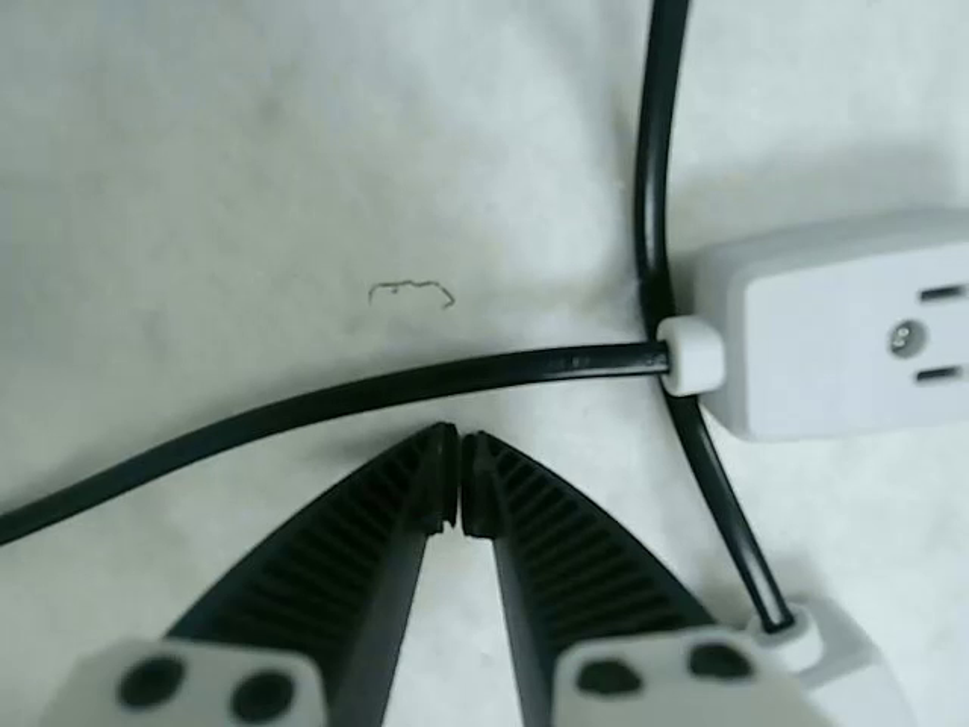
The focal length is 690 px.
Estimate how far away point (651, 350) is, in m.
0.105
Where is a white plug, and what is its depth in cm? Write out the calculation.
Pixel: (839, 318)
Edge pixels: (826, 222), (848, 432)
Size in the image = √((848 − 826)² + (432 − 222)²) = 211 px
True size ≈ 3.3 cm
Depth = focal length × true size / size in the image = 690 × 3.3 / 211 = 10.8 cm
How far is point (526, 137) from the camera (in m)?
0.107
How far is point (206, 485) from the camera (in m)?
0.123
